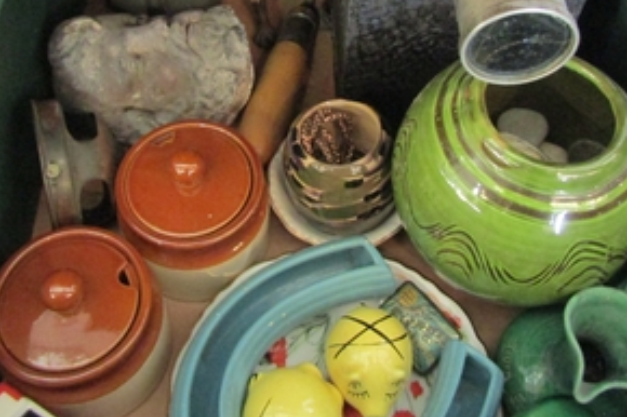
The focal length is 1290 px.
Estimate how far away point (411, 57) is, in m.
0.811
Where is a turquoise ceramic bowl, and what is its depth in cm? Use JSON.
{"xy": [269, 325], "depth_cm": 74.8}
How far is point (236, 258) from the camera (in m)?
0.769
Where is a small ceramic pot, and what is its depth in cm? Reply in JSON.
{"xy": [524, 191], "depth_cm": 69.7}
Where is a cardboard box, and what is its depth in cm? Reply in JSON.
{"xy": [1, 212], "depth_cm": 76.9}
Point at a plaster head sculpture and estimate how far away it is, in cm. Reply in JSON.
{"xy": [152, 68], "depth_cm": 83.1}
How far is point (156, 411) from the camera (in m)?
0.753
